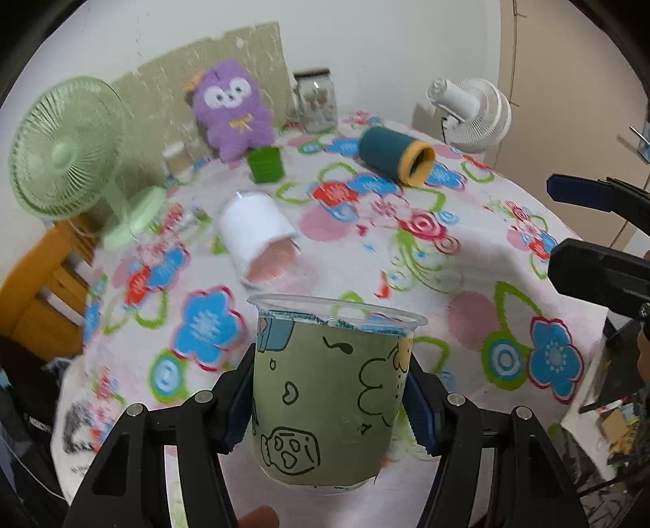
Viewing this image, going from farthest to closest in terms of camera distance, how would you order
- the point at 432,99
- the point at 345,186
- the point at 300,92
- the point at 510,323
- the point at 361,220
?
the point at 432,99 → the point at 300,92 → the point at 345,186 → the point at 361,220 → the point at 510,323

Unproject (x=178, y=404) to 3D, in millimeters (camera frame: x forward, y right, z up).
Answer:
(180, -136, -111)

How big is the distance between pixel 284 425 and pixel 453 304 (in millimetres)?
191

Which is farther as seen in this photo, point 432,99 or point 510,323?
point 432,99

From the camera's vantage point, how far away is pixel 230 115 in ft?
1.192

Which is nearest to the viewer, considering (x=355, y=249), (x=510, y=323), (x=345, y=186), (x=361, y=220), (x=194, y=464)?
(x=194, y=464)

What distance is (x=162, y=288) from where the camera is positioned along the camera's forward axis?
0.261 metres

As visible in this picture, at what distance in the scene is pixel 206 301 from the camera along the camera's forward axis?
242mm

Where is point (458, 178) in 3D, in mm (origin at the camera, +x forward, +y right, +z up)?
(318, 198, 159)

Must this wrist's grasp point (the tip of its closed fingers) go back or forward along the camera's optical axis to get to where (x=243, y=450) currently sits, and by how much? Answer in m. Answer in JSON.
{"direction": "forward", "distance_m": 0.026}

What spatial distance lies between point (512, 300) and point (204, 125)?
57.1 centimetres

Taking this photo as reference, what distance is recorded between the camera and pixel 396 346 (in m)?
0.077

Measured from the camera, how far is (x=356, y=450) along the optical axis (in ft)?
0.219

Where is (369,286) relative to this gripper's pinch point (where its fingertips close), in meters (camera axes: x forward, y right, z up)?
(0.098, 0.039, 0.032)

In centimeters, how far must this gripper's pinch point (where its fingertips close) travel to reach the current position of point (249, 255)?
11.0

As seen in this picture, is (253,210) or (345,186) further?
(345,186)

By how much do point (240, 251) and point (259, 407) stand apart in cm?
15.4

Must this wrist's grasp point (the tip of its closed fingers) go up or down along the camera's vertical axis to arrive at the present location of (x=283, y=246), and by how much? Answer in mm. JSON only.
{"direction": "up", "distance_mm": 68}

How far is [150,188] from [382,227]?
1.552 feet

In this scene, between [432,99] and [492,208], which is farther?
[432,99]

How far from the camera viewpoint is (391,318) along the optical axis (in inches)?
3.06

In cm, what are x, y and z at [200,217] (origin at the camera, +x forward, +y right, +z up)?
(32.5, -18.6, 9.7)

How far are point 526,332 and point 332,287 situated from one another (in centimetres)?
19.7

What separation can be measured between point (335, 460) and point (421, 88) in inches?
38.48

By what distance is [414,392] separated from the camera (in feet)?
0.267

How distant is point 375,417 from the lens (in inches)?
2.79

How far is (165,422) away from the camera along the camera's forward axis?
0.200 ft
